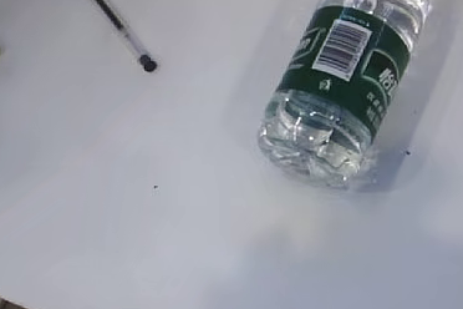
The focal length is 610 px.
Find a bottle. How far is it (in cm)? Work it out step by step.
Pixel: (327, 106)
Endpoints: (308, 28), (405, 70)
Size in the image = √((405 − 308)² + (70 − 28)²) = 106 px
Actual size ≈ 5.8 cm
Distance from the camera = focal length × actual size ÷ size in the image = 610 × 5.8 ÷ 106 = 33.4 cm
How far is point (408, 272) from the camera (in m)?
0.332
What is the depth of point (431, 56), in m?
0.373
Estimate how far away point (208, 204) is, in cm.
36.5
